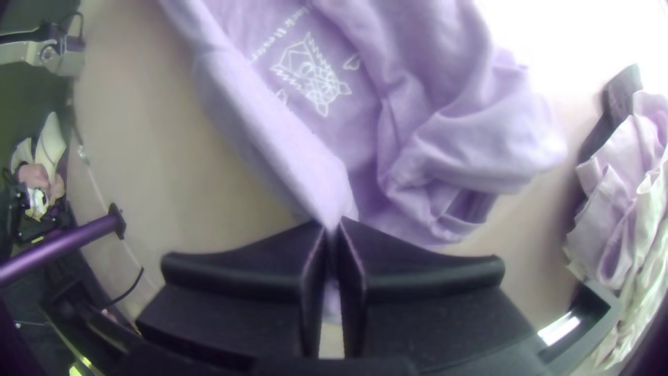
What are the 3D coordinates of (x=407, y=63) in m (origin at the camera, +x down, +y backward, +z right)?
(-0.064, -0.143, 0.048)

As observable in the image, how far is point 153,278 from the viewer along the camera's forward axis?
257 millimetres

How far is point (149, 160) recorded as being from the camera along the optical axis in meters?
0.215

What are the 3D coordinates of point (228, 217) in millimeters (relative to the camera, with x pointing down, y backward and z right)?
(55, -206, -100)

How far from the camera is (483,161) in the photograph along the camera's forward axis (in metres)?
0.114

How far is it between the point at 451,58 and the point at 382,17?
5.5 cm

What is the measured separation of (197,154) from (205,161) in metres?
0.011

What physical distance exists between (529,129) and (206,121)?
0.249 meters

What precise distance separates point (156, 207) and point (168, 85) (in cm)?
14.3

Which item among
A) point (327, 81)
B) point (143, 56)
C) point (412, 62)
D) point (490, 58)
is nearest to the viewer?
point (490, 58)

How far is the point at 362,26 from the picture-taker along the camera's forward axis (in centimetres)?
14.5

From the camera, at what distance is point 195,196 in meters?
0.210

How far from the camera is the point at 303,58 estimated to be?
0.531 feet

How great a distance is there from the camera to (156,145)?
21.0 centimetres

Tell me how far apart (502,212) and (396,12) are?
180 millimetres

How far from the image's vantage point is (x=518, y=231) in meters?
0.164

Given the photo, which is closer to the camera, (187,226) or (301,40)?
(301,40)

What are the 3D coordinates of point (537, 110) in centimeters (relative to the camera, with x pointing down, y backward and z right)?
(-3.1, -10.7, 12.7)

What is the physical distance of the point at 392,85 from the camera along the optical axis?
0.489ft

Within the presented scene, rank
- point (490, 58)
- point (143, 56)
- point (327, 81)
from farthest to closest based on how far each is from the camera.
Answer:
point (143, 56) → point (327, 81) → point (490, 58)

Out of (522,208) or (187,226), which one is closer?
(522,208)

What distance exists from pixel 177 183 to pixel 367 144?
0.649 ft
